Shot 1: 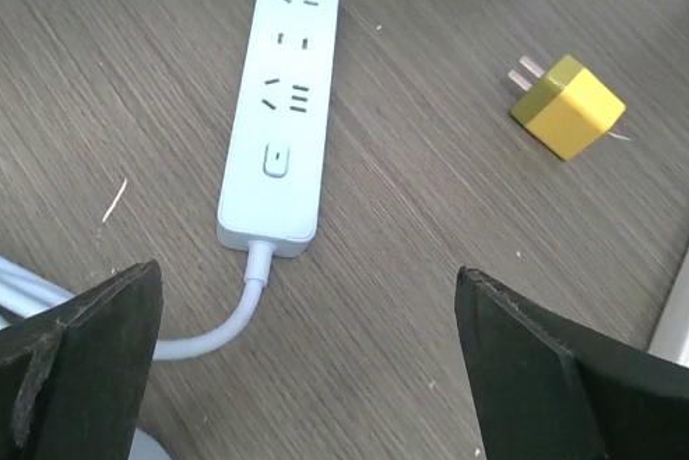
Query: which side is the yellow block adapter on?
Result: Right.
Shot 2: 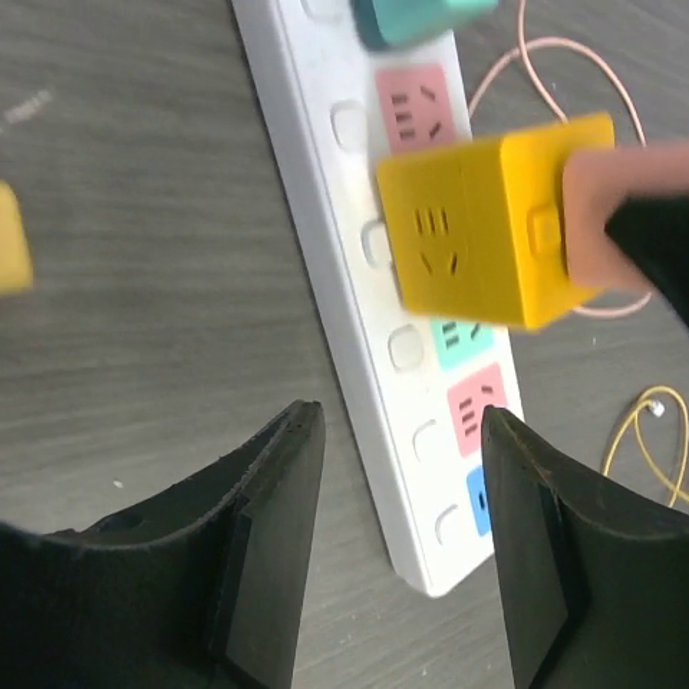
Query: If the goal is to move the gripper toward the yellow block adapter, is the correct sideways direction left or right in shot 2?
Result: Right.
